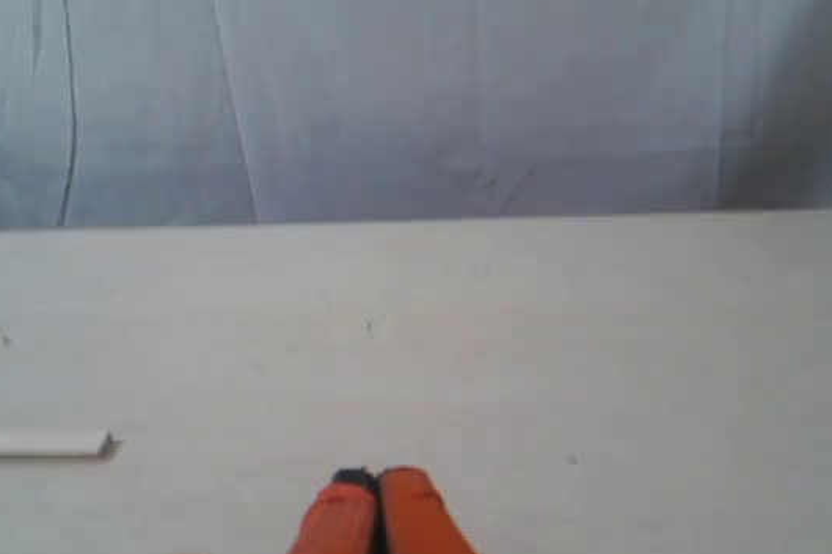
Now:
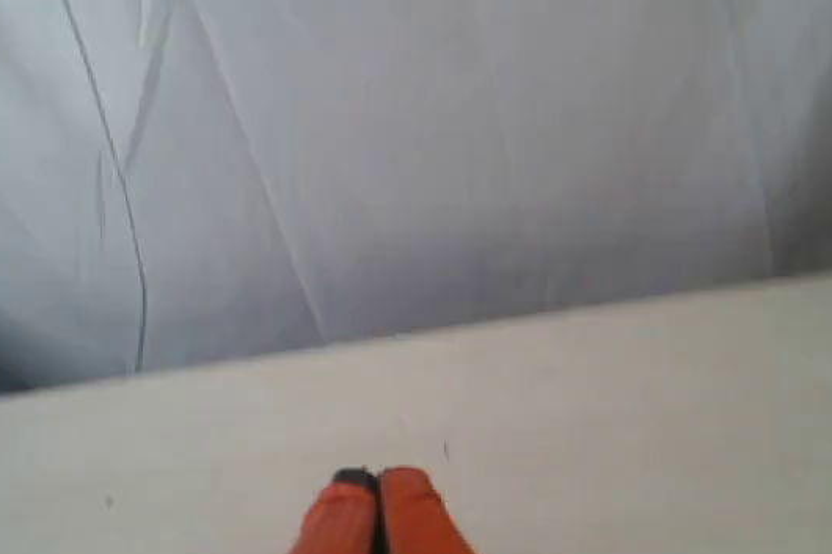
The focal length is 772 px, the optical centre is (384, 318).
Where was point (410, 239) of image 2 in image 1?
[366, 119]
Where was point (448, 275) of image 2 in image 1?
[400, 165]
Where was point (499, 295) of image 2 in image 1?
[451, 194]
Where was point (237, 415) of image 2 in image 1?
[158, 271]
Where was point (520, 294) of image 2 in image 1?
[472, 196]
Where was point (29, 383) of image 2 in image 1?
out of view
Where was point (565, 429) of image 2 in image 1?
[498, 320]
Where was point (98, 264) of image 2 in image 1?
[25, 99]
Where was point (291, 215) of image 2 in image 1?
[243, 74]
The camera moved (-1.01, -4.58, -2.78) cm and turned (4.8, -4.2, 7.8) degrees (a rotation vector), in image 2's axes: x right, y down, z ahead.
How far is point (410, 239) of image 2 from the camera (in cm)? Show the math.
Match in image 1: (366, 119)
Lens distortion: small
With the camera's turn undone = (366, 119) rotated by (-4.8, 4.2, -7.8) degrees = (400, 187)
Disparity in y = 187 - 239 = -52 px
Pixels from centre = 187 - 318 = -131 px
Depth = (focal length × move down - pixels from centre × move ahead) / disparity = (772 × (-4.58) - (-131) × (-2.78)) / (-52) = (-3535.76 - 364.18) / (-52) = -3899.94 / (-52) = 75.0 cm
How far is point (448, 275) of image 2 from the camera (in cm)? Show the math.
Match in image 1: (400, 165)
Lens distortion: small
With the camera's turn undone = (400, 165) rotated by (-4.8, 4.2, -7.8) degrees = (440, 226)
Disparity in y = 226 - 275 = -49 px
Pixels from centre = 226 - 318 = -92 px
Depth = (focal length × move down - pixels from centre × move ahead) / disparity = (772 × (-4.58) - (-92) × (-2.78)) / (-49) = (-3535.76 - 255.76) / (-49) = -3791.52 / (-49) = 77.4 cm
